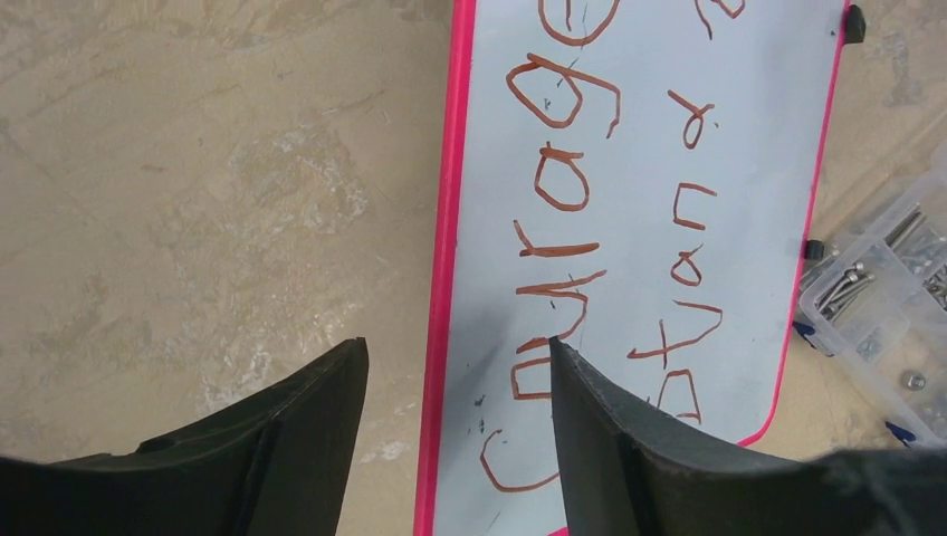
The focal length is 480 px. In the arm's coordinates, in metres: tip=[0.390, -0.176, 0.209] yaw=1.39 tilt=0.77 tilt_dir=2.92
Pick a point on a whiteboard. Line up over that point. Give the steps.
Whiteboard: at (639, 108)
Spot straight below the gripper: (455, 341)
Offset right in the picture: about 0.077 m
Offset up in the picture: about 0.088 m
Picture right, in the arm's axes = (cos(yaw), sin(yaw)) = (cos(1.39), sin(1.39)) = (0.180, 0.984)
Picture up, in the arm's axes = (-sin(yaw), cos(yaw)) = (-0.984, 0.180)
Move = offset right * picture right + offset up * picture up = 0.077 * (0.180, 0.984) + 0.088 * (-0.984, 0.180) = (-0.073, 0.092) m
Target = tip + move = (0.390, -0.176) + (-0.073, 0.092) = (0.317, -0.084) m
Distance to move = sqrt((-0.073)^2 + 0.092^2) = 0.117 m
Lined up before moving (within 0.02 m)? 0.117 >= 0.02, so no
